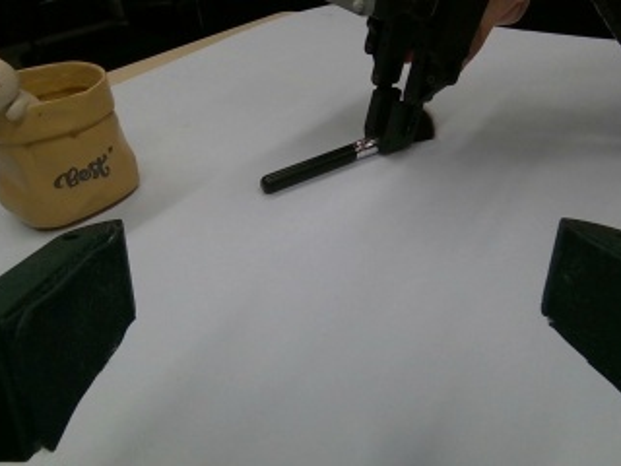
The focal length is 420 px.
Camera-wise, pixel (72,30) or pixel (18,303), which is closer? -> Between pixel (72,30) and pixel (18,303), the one closer to the camera is pixel (18,303).
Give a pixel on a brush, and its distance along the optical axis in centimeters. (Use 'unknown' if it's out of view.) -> (315,167), 28.5 cm
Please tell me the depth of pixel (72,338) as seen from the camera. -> Measured from the camera, pixel (72,338) is 7.1 cm away.
